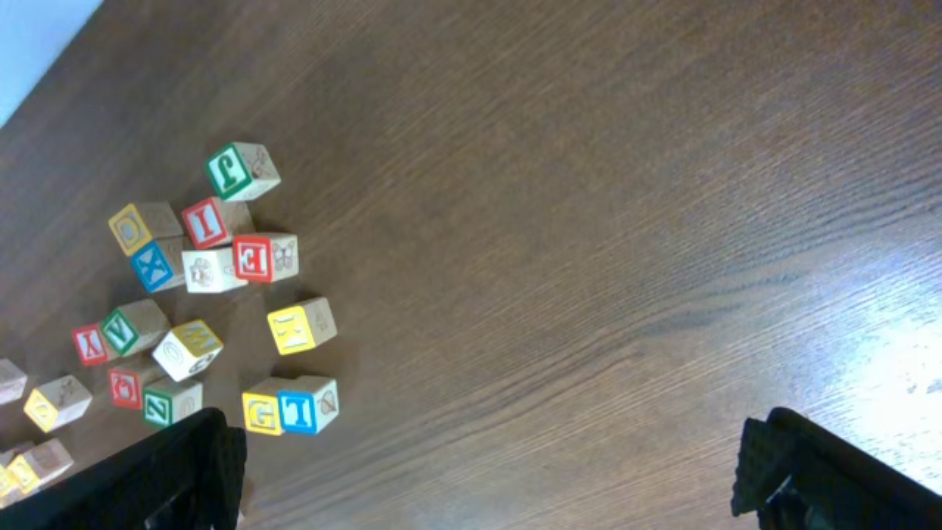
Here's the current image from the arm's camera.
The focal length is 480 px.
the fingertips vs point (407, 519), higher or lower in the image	higher
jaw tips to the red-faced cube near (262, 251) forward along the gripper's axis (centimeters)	22.3
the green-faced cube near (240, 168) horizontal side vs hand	left
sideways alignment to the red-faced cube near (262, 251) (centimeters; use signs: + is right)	-13.9
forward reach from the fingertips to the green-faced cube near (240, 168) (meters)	0.240
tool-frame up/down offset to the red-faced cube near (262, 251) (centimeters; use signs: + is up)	-5.4
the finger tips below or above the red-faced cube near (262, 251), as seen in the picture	below
